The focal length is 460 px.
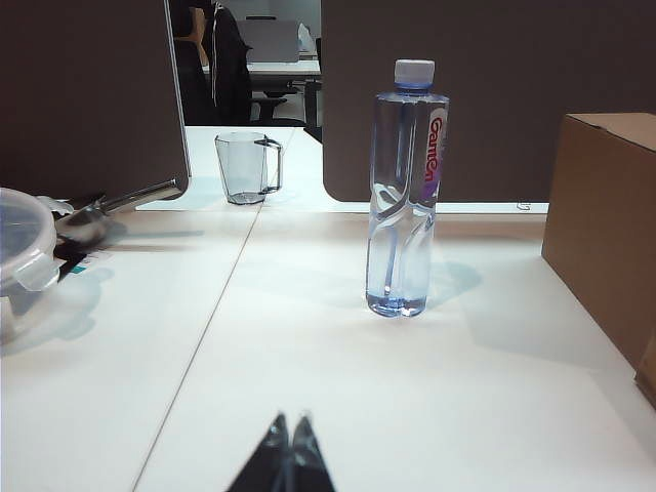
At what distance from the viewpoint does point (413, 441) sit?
31.9cm

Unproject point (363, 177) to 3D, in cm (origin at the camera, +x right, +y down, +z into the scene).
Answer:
(3.9, -10.4, 69.2)

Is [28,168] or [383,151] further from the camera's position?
[28,168]

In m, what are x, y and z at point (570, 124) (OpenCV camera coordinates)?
(0.251, -0.132, 0.503)

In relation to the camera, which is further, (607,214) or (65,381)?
(607,214)

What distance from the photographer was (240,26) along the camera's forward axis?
3563mm

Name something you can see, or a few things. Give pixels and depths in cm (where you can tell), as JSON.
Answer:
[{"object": "upright brown cardboard box", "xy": [604, 224], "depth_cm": 43.2}, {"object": "clear cup", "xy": [247, 166]}, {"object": "clear plastic lid", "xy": [19, 240]}]

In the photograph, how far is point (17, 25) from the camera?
600mm

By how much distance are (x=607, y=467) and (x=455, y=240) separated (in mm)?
366

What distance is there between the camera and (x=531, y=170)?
68.5cm

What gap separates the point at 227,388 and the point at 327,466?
0.351 ft

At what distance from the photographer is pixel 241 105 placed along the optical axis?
9.554ft

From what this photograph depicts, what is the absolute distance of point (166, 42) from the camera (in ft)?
2.003

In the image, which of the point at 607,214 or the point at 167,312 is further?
the point at 167,312

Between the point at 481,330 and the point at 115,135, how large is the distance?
55.4 centimetres

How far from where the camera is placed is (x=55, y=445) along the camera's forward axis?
12.35 inches

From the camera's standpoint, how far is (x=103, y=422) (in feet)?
1.094

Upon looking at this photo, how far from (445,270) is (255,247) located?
0.796 feet
